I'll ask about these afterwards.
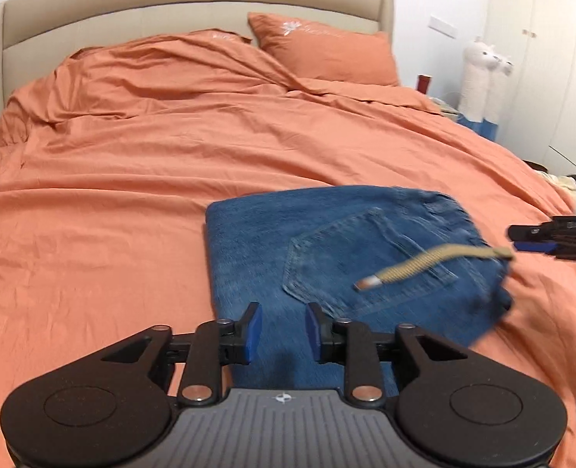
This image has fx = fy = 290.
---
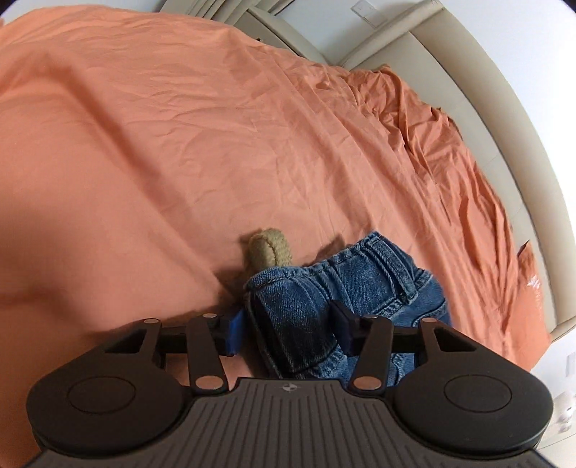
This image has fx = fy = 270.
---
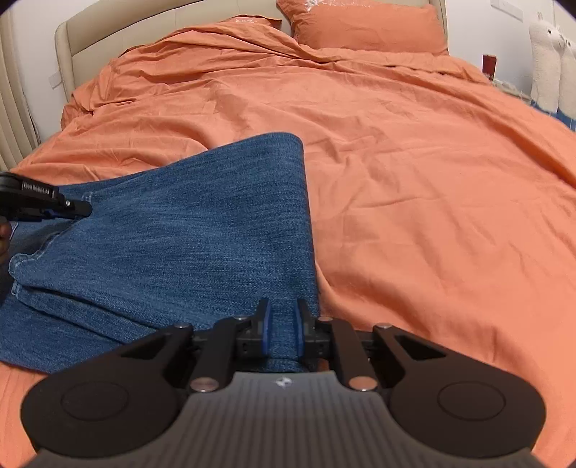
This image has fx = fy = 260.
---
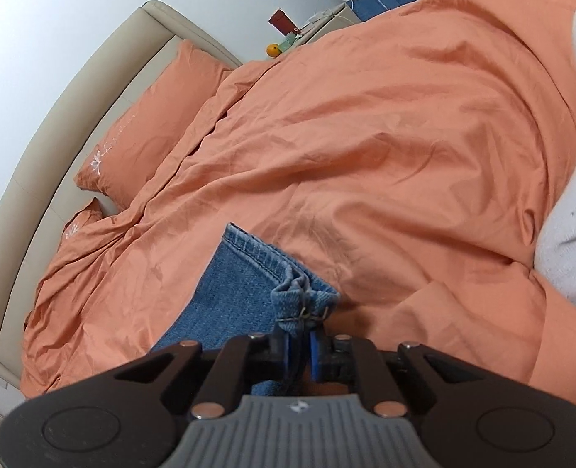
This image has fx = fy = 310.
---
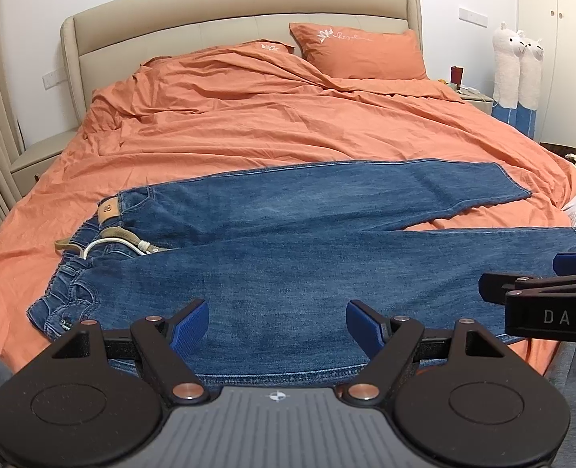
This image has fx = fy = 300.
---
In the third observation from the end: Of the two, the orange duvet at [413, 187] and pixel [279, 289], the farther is the orange duvet at [413, 187].
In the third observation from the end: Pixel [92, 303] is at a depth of 13.0 centimeters.
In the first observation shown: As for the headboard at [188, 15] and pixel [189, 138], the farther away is the headboard at [188, 15].
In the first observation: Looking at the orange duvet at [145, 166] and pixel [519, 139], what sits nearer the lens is the orange duvet at [145, 166].
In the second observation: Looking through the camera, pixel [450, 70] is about 77.8 centimeters away.
